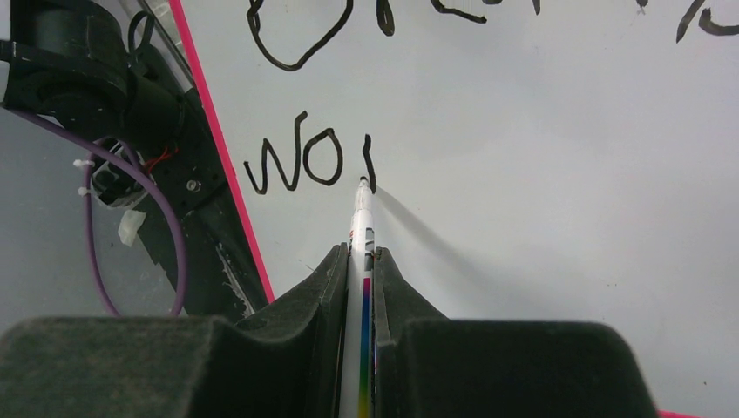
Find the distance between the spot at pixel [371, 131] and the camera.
About 17.2cm
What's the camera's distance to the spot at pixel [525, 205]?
About 17.4cm
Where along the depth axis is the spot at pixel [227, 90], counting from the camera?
About 17.8cm
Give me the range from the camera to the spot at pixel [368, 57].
About 15.5cm
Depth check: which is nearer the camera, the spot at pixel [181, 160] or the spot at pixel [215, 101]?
The spot at pixel [215, 101]
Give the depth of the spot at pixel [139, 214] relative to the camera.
About 36.8cm
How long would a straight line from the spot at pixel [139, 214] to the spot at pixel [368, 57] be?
About 32.0cm
